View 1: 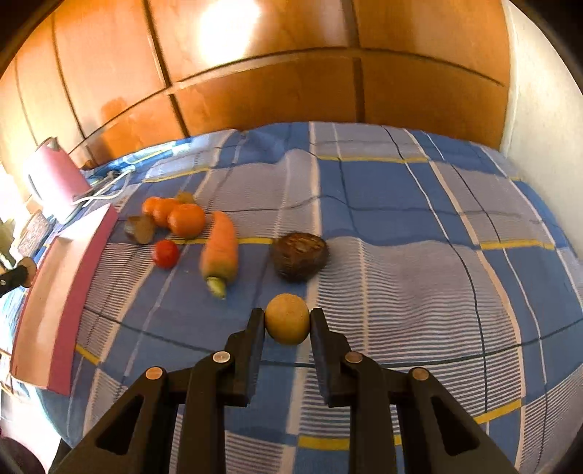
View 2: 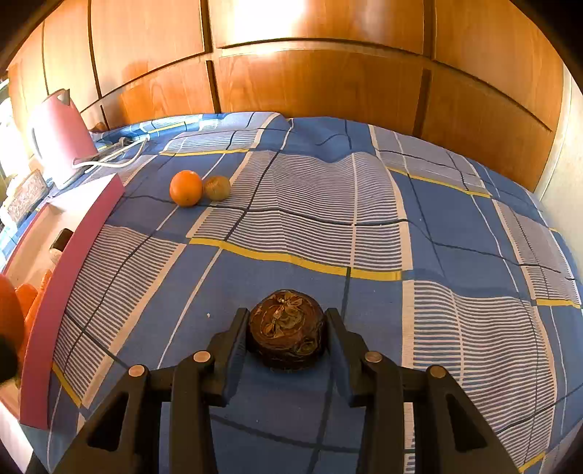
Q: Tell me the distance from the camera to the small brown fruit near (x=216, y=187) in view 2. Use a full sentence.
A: The small brown fruit near (x=216, y=187) in view 2 appears at a camera distance of 193 millimetres.
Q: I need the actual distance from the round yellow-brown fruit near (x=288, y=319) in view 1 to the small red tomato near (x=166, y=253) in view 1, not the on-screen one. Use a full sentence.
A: Taking depth into account, the round yellow-brown fruit near (x=288, y=319) in view 1 and the small red tomato near (x=166, y=253) in view 1 are 148 millimetres apart.
